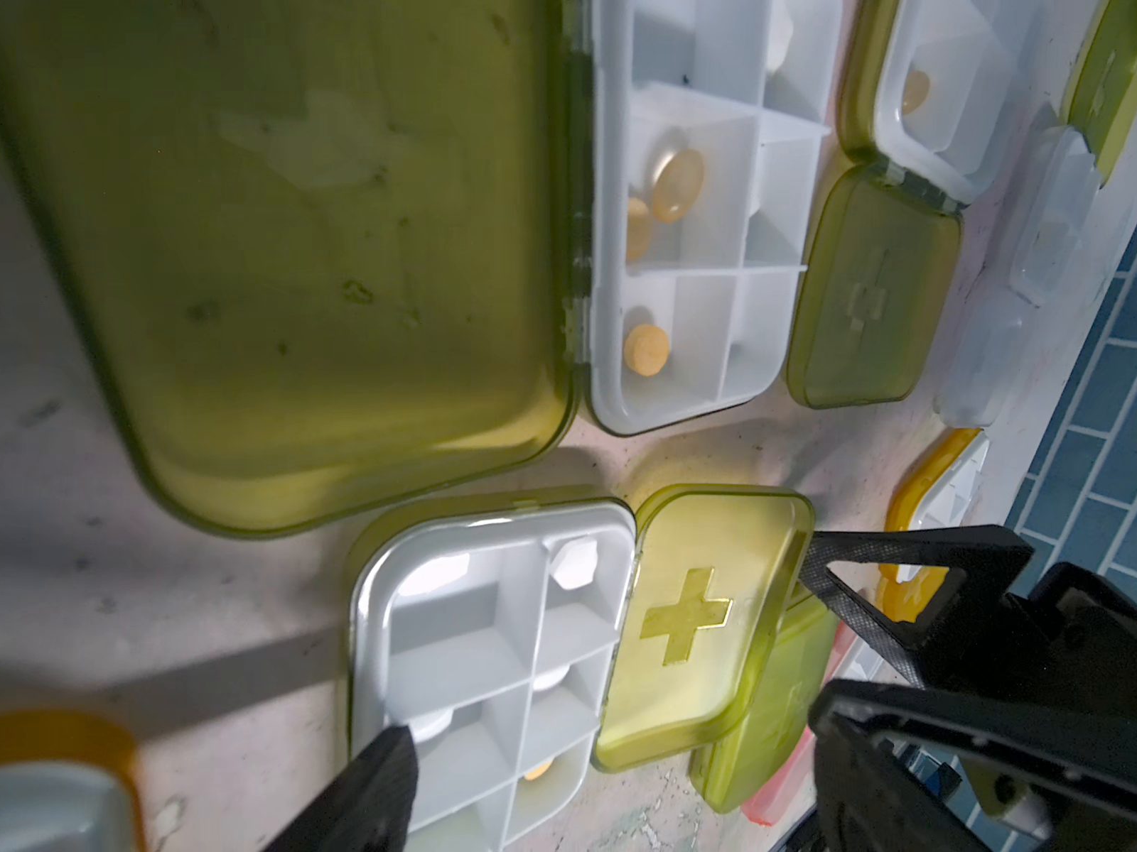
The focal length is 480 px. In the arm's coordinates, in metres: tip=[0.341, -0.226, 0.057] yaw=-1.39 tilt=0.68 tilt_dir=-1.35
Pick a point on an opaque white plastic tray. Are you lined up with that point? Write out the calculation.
Opaque white plastic tray: at (689, 90)
Where the gripper would land if lowered vertically: (547, 646)
Offset right in the picture ≈ 0.032 m
Offset up in the picture ≈ 0.105 m
Picture right, in the arm's axes = (cos(yaw), sin(yaw)) = (cos(-1.39), sin(-1.39)) = (0.180, -0.984)
Picture up, in the arm's axes = (-sin(yaw), cos(yaw)) = (0.984, 0.180)
Move = offset right × picture right + offset up × picture up = 0.032 × (0.180, -0.984) + 0.105 × (0.984, 0.180) = (0.109, -0.013) m
Goal = tip + move = (0.341, -0.226) + (0.109, -0.013) = (0.450, -0.239) m
Length of the move = √(0.109² + (-0.013)²) = 0.110 m
Lined up (within 0.02 m)? 0.110 ≥ 0.02, so no
